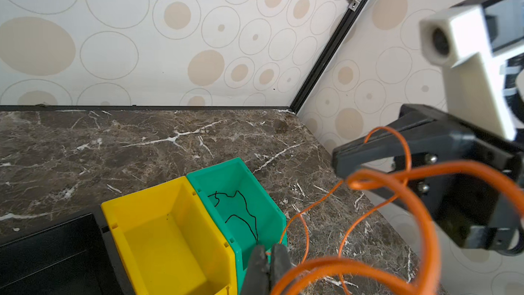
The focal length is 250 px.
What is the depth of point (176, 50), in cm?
58.7
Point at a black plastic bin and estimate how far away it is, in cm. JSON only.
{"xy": [42, 283], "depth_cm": 28.8}
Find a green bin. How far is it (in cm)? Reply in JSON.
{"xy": [248, 217], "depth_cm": 47.8}
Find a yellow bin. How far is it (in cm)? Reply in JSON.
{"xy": [177, 254], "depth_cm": 38.1}
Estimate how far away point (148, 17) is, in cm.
50.6
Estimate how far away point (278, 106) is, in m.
0.946
